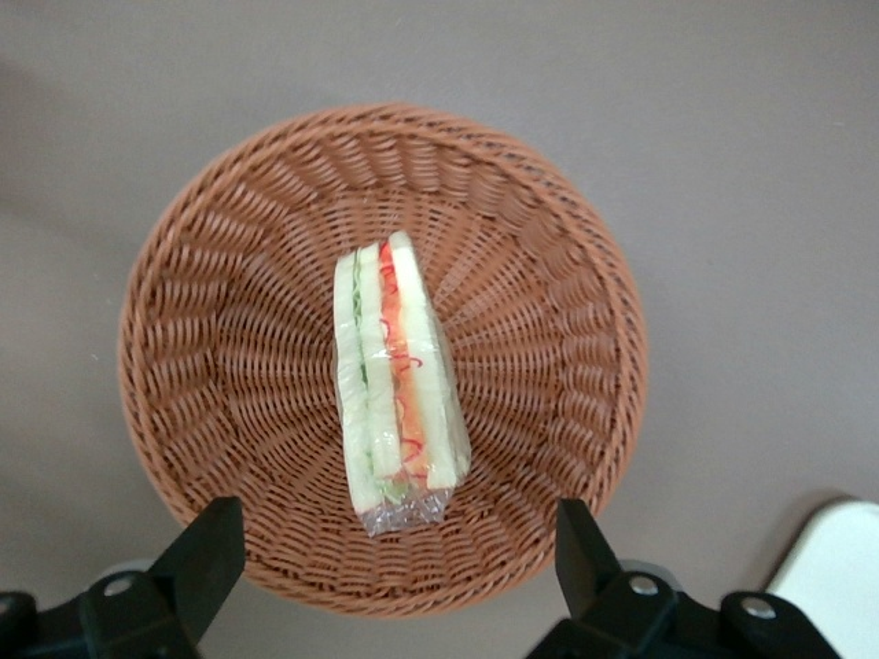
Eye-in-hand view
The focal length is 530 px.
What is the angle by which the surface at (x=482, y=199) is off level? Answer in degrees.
60°
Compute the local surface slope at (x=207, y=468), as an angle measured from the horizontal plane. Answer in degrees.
58°
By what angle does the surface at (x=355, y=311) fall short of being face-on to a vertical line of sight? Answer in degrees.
41°
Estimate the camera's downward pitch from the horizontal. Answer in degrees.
81°
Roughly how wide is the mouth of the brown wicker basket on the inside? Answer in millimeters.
272 mm
